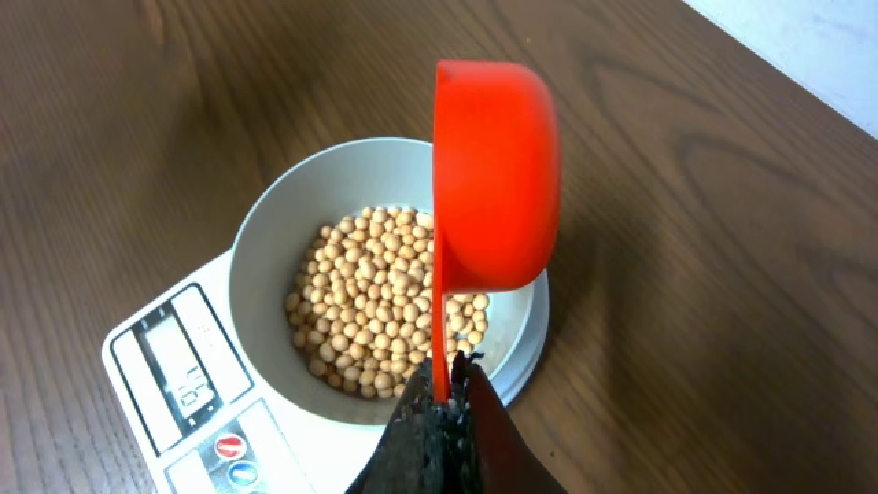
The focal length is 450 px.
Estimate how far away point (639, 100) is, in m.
0.313
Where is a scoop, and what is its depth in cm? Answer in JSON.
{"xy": [495, 122], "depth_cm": 9.6}
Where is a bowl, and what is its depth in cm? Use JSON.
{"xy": [371, 172], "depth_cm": 21.0}
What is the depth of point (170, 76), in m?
0.324
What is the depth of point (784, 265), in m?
0.264
